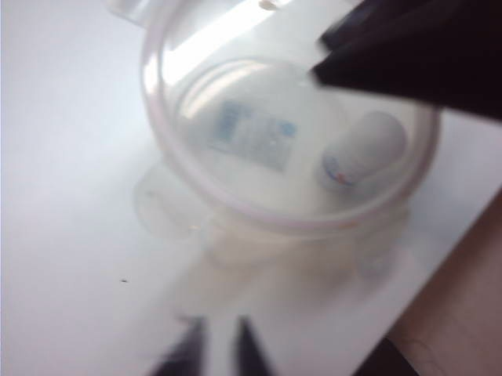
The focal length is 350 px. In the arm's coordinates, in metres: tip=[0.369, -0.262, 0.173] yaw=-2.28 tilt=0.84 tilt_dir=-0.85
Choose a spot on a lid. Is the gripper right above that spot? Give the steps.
Lid: pixel (276, 146)
Where the gripper would land: (205, 317)
Gap right in the picture ~ 0.042 m
Gap up in the picture ~ 0.118 m
Picture right, in the arm's axes = (cos(yaw), sin(yaw)) = (cos(-2.28), sin(-2.28)) = (-0.651, -0.759)
Picture up, in the arm's axes = (-sin(yaw), cos(yaw)) = (0.759, -0.651)
Move = gap right * picture right + gap up * picture up = 0.042 * (-0.651, -0.759) + 0.118 * (0.759, -0.651) = (0.062, -0.109) m
New position = tip + move = (0.369, -0.262) + (0.062, -0.109) = (0.431, -0.371) m
Distance to move = sqrt(0.062**2 + (-0.109)**2) = 0.125 m
Lined up (within 0.02 m)? 0.125 >= 0.02, so no
